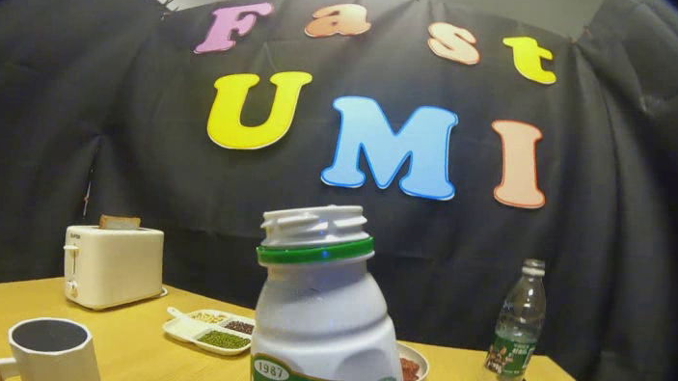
Camera-to-toaster at (113, 264) range (m)?

0.476 m.

Please report the distance between the lens and pixel (88, 162). Measure in m.

0.906 m.

Calculate the distance from the toaster at (113, 264) to the divided dish at (208, 330). Measure in m.

0.257 m.

When you look at this picture and think about how far things are from the camera, which would you say is nearer, the wooden tabletop at (146, 374) or the divided dish at (208, 330)?

The wooden tabletop.

